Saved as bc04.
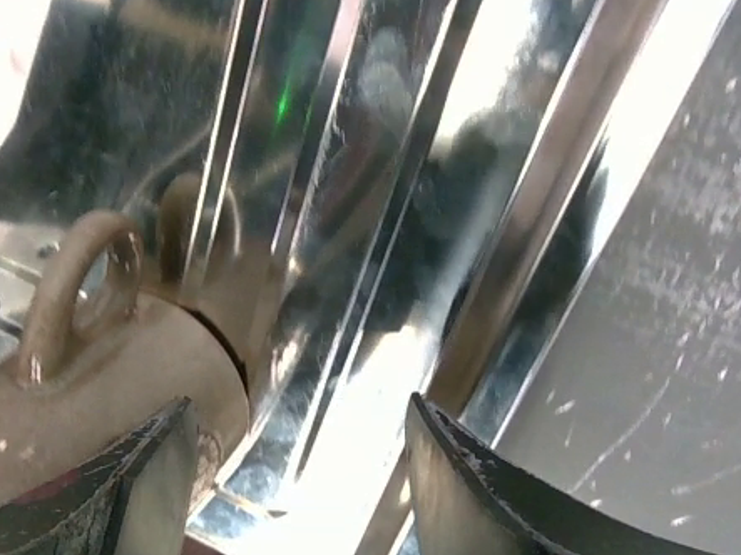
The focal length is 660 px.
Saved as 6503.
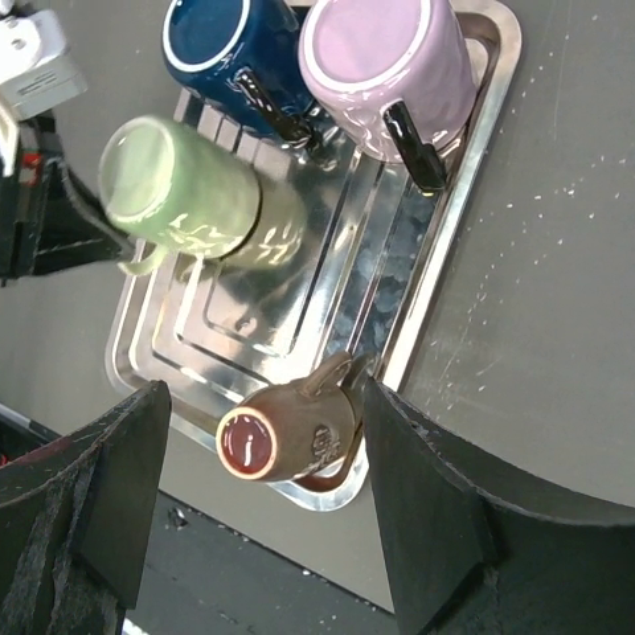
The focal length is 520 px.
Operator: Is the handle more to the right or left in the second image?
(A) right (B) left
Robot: A
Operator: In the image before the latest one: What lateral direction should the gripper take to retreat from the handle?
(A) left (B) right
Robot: B
